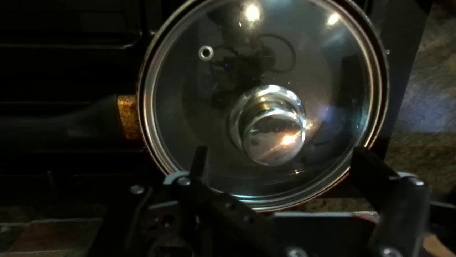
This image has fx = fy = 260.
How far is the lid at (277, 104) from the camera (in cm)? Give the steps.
True size ≈ 19.5 cm
Endpoints: (143, 104), (384, 104)
Size in the image = 384 − 143 = 241 px
Depth = focal length × true size / size in the image = 260 × 19.5 / 241 = 21.0 cm
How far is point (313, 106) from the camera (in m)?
0.222
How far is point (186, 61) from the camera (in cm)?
19.9
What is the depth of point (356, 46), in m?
0.197
